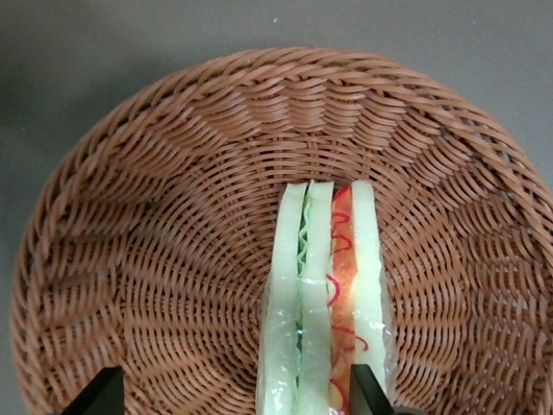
From where this photo was taken, how far away is the surface at <200, 318>? [mm] Answer in JSON. -> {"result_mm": 246}
how far apart the surface at <337, 128> and the surface at <200, 318>
[mm] Answer in JSON. -> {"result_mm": 139}
What's the distance to the surface at <377, 393> from the camera position? [mm] Answer in JSON. -> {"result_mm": 122}
In this image, which is closer: the surface at <359, 286> or the surface at <128, 73>? Answer in JSON. -> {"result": "surface at <359, 286>"}
What's the z-distance of the surface at <401, 29> from the camera? [mm] Answer in JSON. -> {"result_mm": 236}
Need depth of the surface at <337, 128> from the camera. [mm] Answer in JSON. -> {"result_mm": 224}
what depth is the surface at <508, 264> at
[mm] Answer in JSON. -> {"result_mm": 213}
